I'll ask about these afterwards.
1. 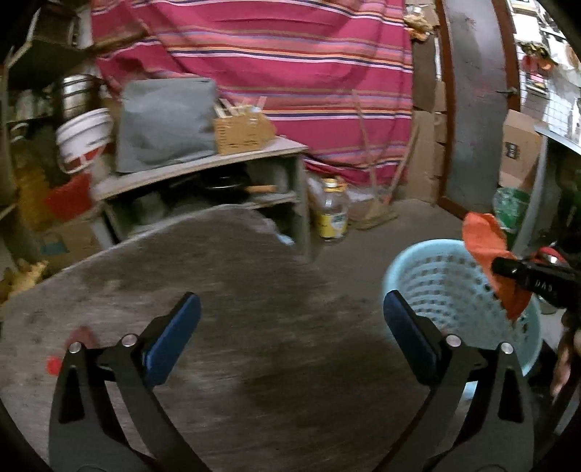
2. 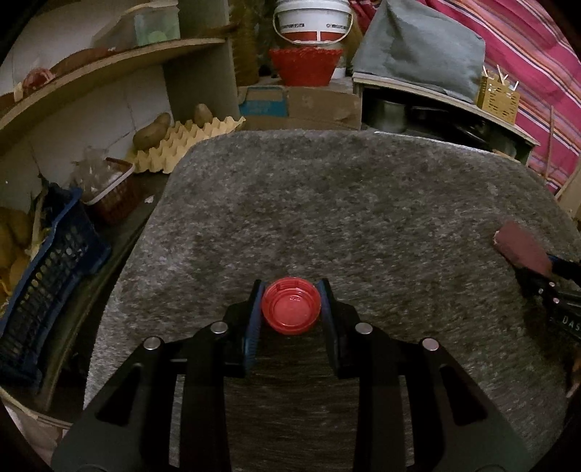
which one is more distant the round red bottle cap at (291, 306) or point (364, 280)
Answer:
point (364, 280)
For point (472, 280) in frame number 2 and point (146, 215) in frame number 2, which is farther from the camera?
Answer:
point (146, 215) in frame number 2
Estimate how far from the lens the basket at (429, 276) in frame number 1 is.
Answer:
around 31.2 centimeters
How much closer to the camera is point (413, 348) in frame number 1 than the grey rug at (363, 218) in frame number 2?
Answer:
11.8 centimeters
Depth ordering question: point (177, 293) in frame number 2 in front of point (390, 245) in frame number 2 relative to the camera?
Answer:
yes
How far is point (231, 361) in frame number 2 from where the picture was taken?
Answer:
around 6.2 centimeters
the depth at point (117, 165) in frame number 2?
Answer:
around 33.8 centimeters
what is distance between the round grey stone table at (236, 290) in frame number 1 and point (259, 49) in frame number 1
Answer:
around 108.5 centimeters
